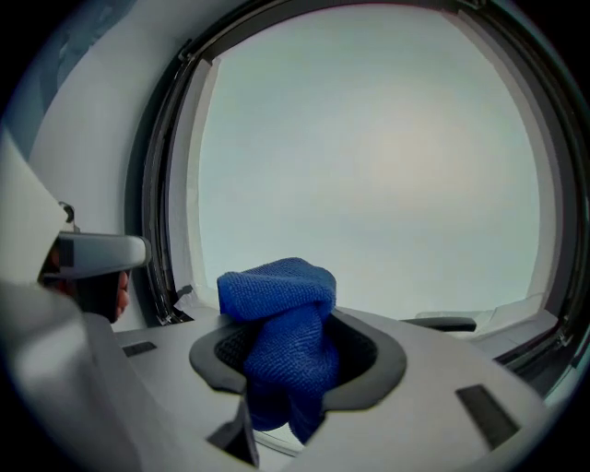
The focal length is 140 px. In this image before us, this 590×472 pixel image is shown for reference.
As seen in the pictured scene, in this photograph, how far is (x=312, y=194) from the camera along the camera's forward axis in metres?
0.170

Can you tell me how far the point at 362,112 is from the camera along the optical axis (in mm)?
135

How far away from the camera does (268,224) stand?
195 mm

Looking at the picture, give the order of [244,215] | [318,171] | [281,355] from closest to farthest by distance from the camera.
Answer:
[281,355] → [318,171] → [244,215]

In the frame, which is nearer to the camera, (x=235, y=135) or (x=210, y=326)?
(x=210, y=326)

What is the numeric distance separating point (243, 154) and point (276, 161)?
66 mm

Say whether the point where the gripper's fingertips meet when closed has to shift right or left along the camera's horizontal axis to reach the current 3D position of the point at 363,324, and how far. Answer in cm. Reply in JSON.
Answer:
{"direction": "right", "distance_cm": 4.6}

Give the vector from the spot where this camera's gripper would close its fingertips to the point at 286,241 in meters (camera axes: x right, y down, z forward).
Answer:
(-0.006, -0.043, 0.082)

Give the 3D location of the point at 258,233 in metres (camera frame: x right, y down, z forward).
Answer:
(-0.056, -0.002, 0.203)

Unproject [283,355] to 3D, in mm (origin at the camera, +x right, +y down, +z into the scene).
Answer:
(-7, 66, 62)

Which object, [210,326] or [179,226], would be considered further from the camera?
[179,226]

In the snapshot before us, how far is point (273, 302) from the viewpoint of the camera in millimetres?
74

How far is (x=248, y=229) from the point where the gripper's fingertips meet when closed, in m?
0.138

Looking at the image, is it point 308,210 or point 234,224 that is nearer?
point 308,210

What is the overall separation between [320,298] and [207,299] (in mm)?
305

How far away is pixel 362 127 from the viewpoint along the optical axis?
14.0 cm

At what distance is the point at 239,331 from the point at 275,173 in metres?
0.183

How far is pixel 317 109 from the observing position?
0.153 meters

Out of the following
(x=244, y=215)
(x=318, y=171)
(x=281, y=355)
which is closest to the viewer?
(x=281, y=355)

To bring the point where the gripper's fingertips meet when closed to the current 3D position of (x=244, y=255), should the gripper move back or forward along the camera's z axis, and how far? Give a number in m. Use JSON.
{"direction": "forward", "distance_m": 0.112}

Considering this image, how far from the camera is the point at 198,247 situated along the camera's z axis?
0.267 m

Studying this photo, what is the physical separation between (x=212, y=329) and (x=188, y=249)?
0.977 feet

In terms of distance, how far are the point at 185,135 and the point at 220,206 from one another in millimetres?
232

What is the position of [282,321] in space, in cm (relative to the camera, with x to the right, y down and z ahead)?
(-0.8, 5.2, 7.5)

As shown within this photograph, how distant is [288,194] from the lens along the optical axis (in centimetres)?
18.0

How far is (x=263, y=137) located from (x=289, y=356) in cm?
25.2

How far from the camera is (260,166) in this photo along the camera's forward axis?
7.52 inches
